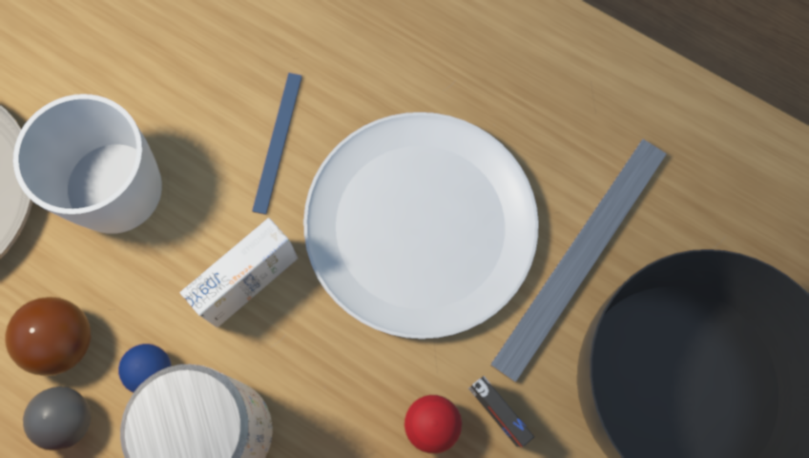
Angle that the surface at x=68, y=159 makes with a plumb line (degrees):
7
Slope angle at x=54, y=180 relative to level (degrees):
83
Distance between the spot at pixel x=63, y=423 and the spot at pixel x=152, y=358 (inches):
2.7
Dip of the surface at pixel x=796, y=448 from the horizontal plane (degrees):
82
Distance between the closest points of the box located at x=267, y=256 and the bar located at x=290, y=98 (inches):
0.8
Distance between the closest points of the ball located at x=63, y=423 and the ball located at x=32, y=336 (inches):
0.3
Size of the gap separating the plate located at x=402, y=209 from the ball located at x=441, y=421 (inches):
1.6
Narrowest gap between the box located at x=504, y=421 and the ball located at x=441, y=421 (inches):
0.7
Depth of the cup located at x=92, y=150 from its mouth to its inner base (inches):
2.8
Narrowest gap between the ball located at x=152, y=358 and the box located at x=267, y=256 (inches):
1.4
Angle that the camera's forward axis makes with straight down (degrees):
15
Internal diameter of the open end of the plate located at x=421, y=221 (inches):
6.7
